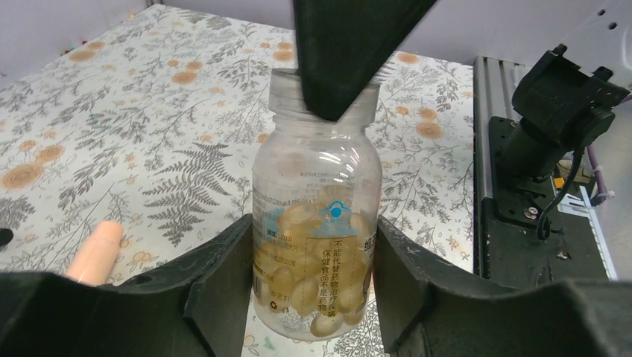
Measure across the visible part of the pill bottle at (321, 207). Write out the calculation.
True size ≈ 4.6 cm
Endpoints: (253, 199), (377, 214)
Size in the image = √((377 − 253)² + (214 − 199)²) = 125 px
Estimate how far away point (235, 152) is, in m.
0.42
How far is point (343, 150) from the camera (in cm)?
10.6
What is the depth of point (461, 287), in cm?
6.9
